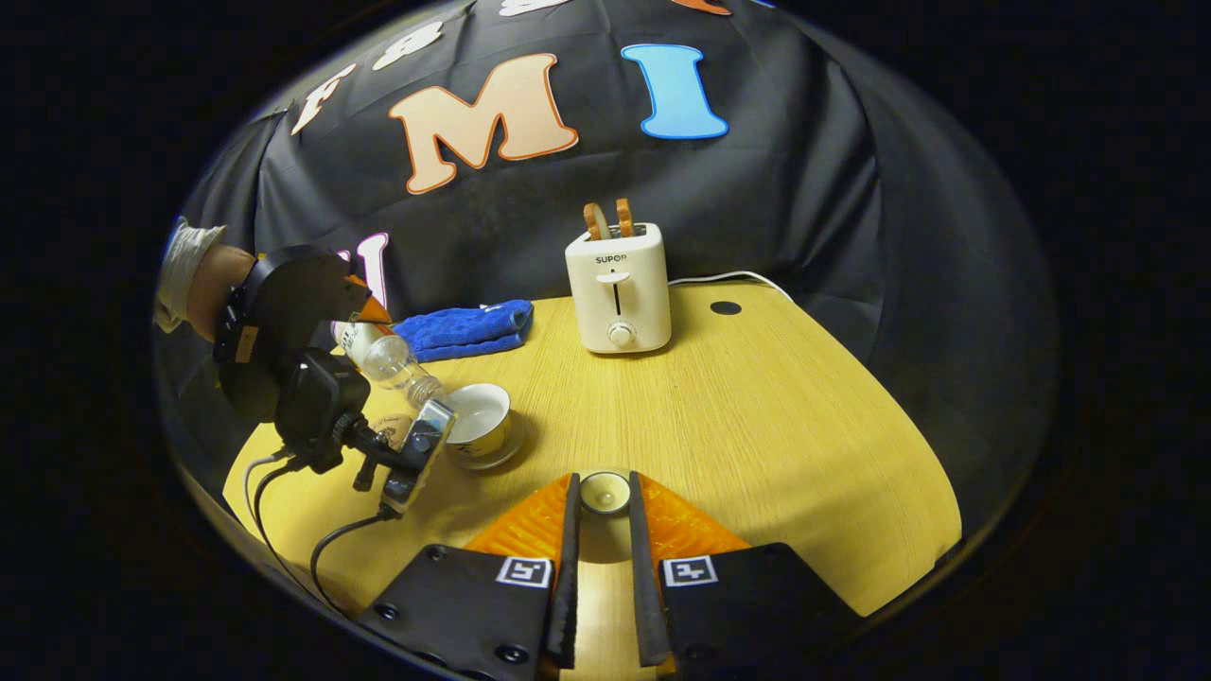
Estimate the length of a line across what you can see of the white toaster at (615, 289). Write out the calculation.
True span: about 11.6 cm
Opposite edges: (573, 295), (667, 283)
Span in pixels = sqrt((667 - 573)^2 + (295 - 283)^2) = 95 px
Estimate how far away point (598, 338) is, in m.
0.39
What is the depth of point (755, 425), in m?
0.26
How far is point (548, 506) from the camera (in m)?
0.11
